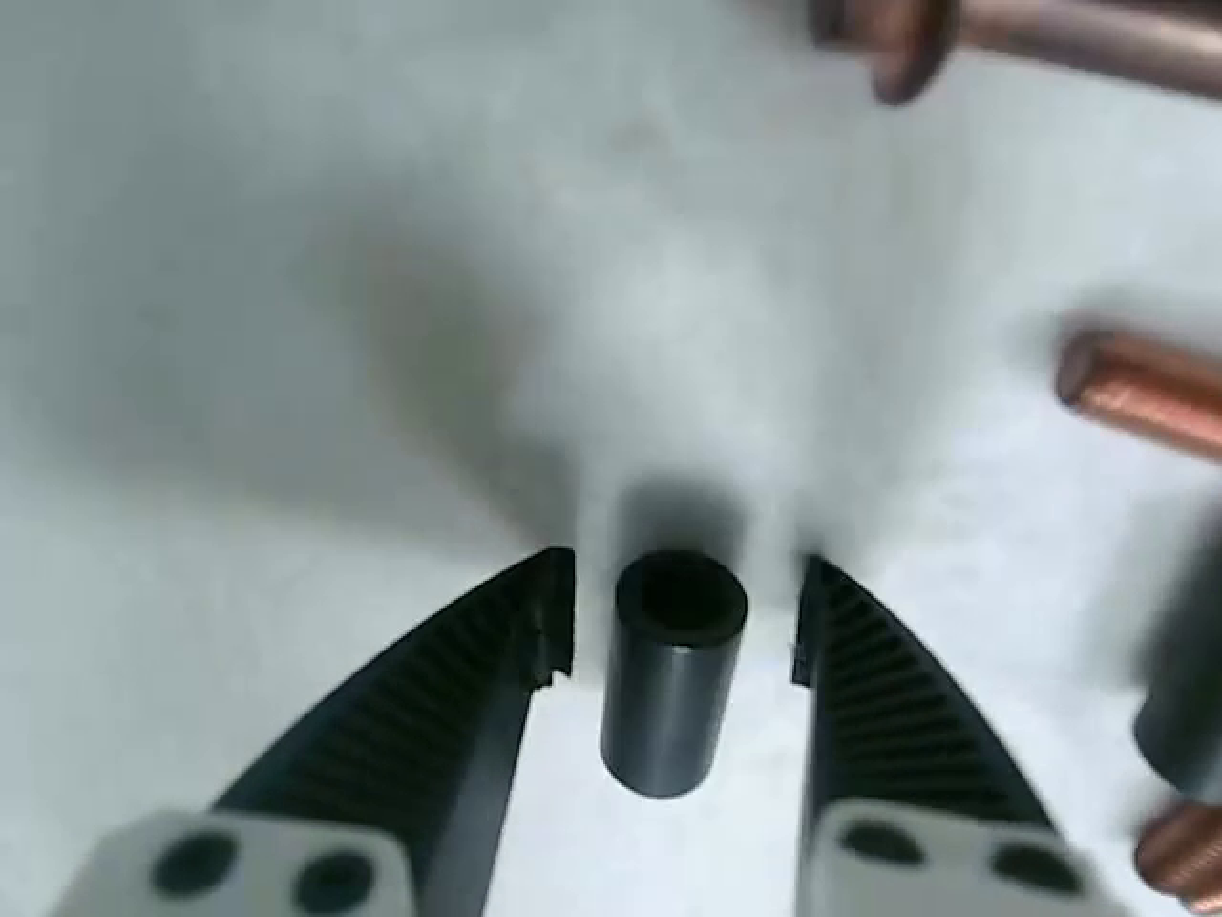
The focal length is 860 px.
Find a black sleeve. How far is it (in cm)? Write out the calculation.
Location: (671, 667)
Edge pixels: (607, 667), (732, 680)
Size in pixels = sqrt((732 - 607)^2 + (680 - 667)^2) = 126 px
Physical size: about 1.9 cm
Depth = focal length * physical size / size in pixels = 860 * 1.9 / 126 = 13.0 cm
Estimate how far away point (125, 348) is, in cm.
12.0
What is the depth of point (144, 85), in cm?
9.9
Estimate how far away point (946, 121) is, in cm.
9.1
